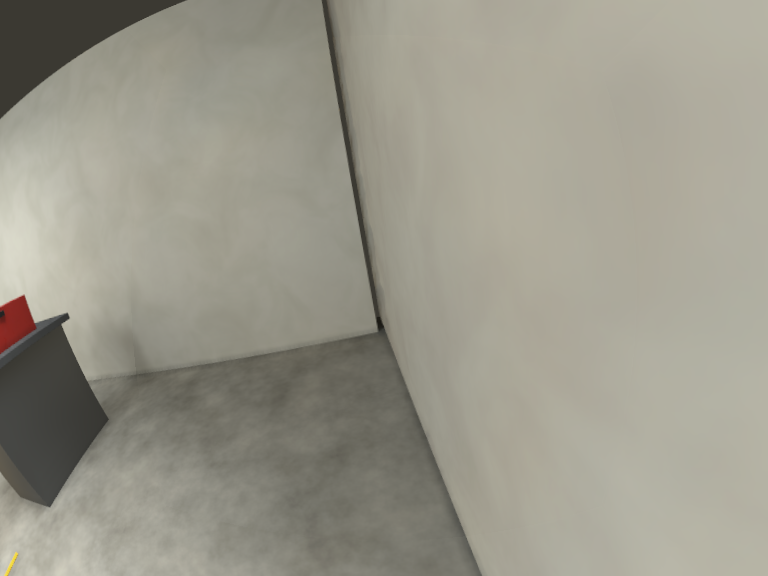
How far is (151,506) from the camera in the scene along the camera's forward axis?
87.8 centimetres

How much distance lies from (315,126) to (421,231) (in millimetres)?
1427

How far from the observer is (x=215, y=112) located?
158.0 centimetres

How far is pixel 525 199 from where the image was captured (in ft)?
0.873

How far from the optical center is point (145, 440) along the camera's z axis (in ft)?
4.195

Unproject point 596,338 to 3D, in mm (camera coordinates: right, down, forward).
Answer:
(159, 38, 203)

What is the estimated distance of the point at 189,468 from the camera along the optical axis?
1.115 meters

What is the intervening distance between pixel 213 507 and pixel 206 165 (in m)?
1.822

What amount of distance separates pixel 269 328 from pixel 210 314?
42.8 centimetres

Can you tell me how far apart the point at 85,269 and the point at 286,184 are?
173.1cm

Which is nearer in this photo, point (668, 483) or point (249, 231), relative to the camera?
point (668, 483)

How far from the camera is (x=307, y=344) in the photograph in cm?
213.5

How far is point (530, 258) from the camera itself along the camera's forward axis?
28.1 cm

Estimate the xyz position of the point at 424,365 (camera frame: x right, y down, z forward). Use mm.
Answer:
(123, 236, 956)

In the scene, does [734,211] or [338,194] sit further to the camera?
[338,194]

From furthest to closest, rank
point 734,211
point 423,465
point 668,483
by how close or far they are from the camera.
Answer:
point 423,465, point 668,483, point 734,211

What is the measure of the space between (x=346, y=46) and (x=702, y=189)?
1.551 metres

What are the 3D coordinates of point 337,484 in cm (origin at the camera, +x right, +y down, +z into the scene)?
(-17.2, 72.8, 103.3)

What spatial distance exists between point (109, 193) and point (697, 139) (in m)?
2.583

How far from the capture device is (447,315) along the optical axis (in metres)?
0.606

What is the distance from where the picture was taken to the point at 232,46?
1.454m

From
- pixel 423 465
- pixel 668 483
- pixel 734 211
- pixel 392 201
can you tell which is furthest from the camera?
pixel 423 465

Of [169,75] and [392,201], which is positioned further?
[169,75]
